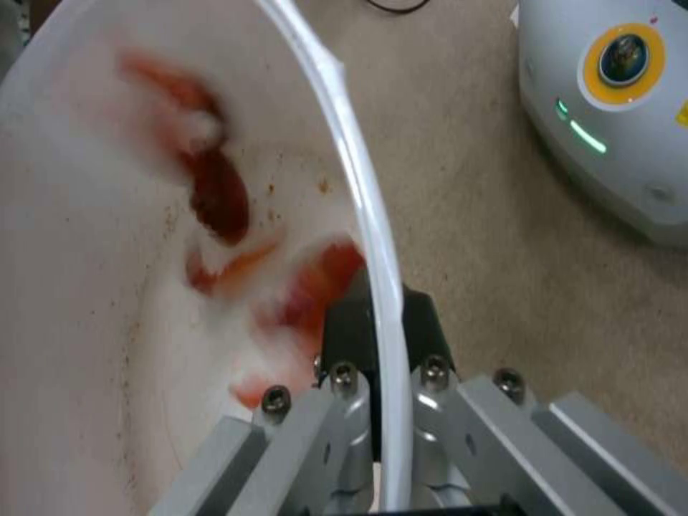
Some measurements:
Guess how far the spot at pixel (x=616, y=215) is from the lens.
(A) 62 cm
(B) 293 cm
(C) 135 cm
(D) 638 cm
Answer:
A
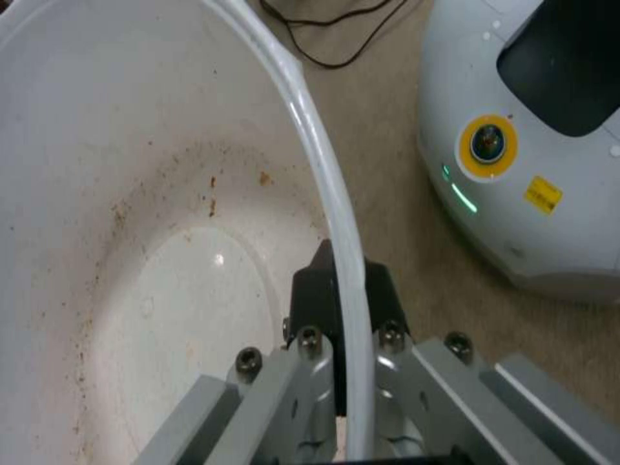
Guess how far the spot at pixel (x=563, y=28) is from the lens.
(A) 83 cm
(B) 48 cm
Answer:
B
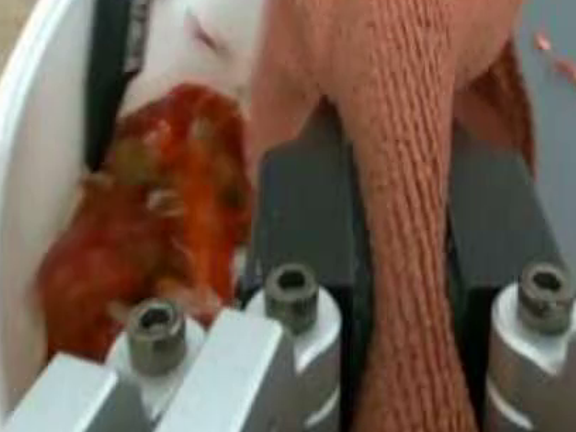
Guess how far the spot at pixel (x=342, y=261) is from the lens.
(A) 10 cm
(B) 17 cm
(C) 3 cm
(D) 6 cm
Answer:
A
